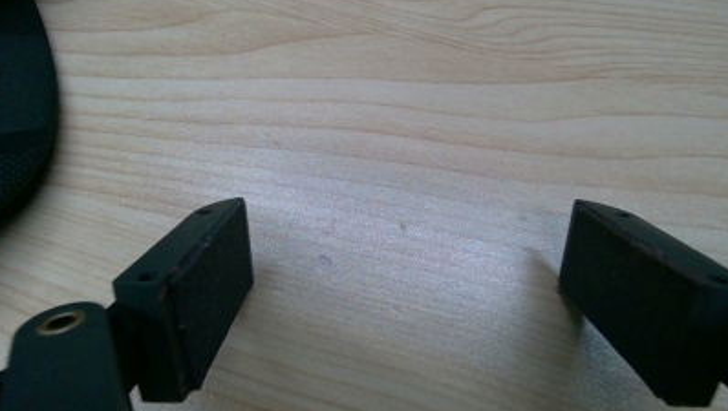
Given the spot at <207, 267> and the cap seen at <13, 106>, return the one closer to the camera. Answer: the spot at <207, 267>
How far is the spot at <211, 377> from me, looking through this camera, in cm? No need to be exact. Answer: ~9 centimeters
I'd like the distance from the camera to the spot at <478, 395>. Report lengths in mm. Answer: ~86 millimeters
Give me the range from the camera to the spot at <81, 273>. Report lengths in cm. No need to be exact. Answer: ~10 centimeters
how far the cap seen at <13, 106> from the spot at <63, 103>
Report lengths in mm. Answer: ~13 millimeters
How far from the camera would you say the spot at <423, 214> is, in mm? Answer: ~107 millimeters
